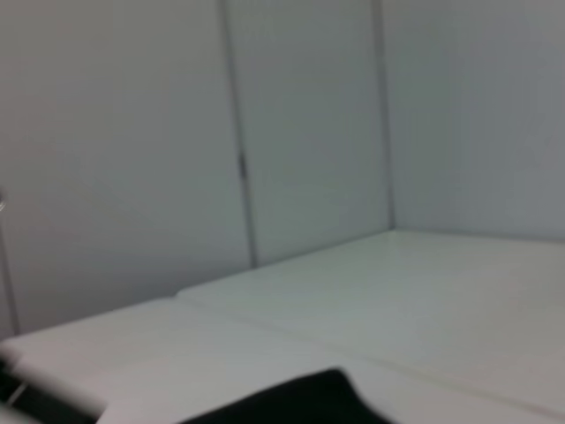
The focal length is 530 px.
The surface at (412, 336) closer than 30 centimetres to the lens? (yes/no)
no
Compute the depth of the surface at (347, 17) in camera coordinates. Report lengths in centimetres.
109.3 centimetres or so.
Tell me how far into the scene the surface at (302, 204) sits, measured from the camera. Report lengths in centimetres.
The camera is 106.3 centimetres from the surface at (302, 204).
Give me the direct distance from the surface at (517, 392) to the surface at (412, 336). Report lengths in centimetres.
Just about 15.5 centimetres.
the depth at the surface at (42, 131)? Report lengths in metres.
The surface at (42, 131) sits about 0.786 metres away.
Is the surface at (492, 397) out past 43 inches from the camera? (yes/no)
no
